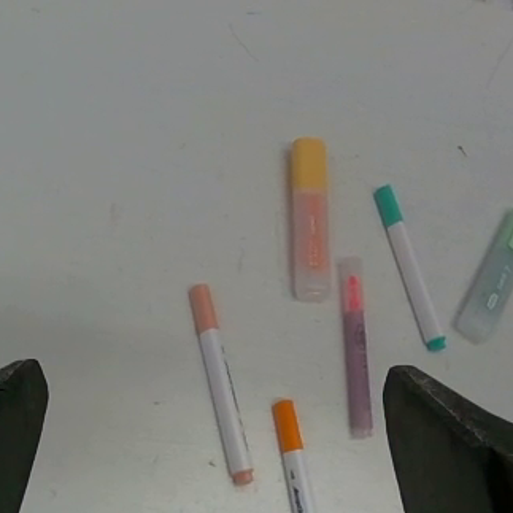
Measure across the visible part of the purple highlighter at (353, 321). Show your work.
Actual size ≈ 12.0 cm
Opposite edges: (349, 257), (362, 436)
Size in pixels = √((362 − 349)² + (436 − 257)²) = 179 px
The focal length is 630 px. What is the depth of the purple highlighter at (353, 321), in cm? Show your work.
Depth = focal length × actual size / size in pixels = 630 × 12.0 / 179 = 42.2 cm
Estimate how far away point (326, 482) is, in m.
0.37
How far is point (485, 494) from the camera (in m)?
0.09
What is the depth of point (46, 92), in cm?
42.9
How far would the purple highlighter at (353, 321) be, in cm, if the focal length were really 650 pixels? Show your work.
Depth = focal length × actual size / size in pixels = 650 × 12.0 / 179 = 43.6 cm
